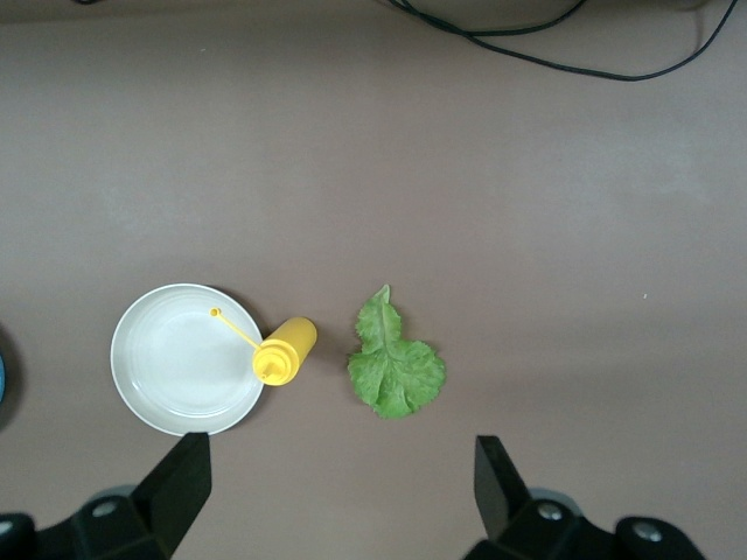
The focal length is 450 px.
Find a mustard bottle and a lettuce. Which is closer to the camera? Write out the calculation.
Mustard bottle: at (284, 350), depth: about 44.3 cm
Lettuce: at (395, 364), depth: about 57.5 cm
Compare the depths: 44.3 < 57.5
Answer: mustard bottle
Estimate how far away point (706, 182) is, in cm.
56.5
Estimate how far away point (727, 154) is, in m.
0.561
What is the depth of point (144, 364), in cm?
58.4
